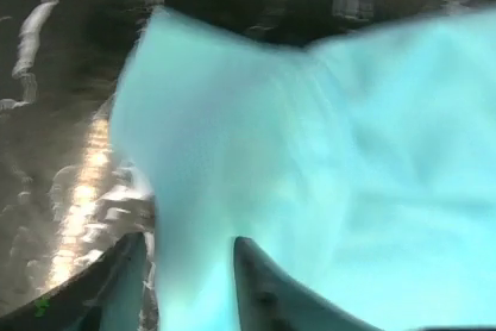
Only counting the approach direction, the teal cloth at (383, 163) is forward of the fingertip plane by 12 centimetres.
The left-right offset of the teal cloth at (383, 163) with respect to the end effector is 12 centimetres to the right.
